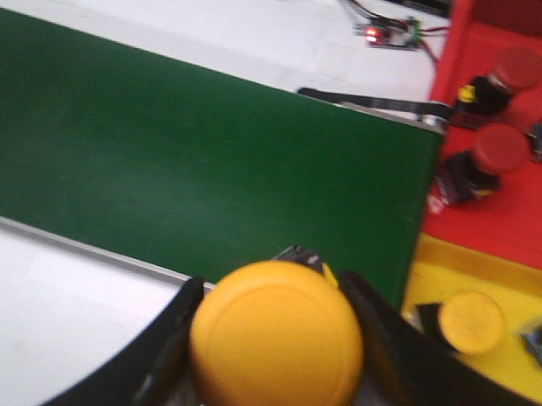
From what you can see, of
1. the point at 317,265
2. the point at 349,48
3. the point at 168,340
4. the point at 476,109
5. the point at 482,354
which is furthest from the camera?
the point at 349,48

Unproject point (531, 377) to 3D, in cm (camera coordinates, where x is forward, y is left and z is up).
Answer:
(31.8, -18.8, -12.6)

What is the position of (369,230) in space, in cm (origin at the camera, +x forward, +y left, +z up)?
(28.1, -6.4, -1.8)

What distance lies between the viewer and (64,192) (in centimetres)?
28.2

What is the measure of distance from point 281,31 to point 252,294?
1.243ft

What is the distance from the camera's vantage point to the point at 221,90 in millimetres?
311

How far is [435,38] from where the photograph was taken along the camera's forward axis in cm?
41.9

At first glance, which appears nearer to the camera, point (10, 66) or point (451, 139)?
point (10, 66)

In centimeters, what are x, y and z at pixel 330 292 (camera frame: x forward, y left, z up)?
(9.1, -1.2, -1.9)

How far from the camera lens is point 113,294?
331 millimetres

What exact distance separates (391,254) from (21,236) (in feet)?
0.93

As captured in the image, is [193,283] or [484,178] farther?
[484,178]

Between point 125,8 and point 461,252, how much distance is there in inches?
14.87

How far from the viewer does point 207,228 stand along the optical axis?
278 mm

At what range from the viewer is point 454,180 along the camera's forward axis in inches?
13.11

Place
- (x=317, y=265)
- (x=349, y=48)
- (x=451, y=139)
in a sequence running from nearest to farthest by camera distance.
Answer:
1. (x=317, y=265)
2. (x=451, y=139)
3. (x=349, y=48)

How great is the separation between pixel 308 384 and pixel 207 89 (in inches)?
10.24

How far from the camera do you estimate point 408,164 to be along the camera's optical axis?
29.6cm

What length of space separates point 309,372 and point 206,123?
0.24 metres

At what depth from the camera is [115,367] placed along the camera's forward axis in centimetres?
7.6

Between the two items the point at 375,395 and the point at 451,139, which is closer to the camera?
the point at 375,395

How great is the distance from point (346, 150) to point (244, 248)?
9.9 cm

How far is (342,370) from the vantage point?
0.09m
